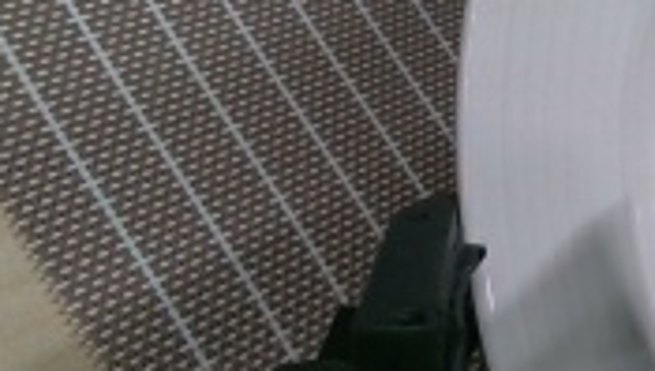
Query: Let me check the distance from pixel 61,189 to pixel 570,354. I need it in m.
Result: 0.087
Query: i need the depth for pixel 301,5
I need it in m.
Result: 0.169
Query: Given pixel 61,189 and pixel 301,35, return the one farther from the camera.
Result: pixel 301,35
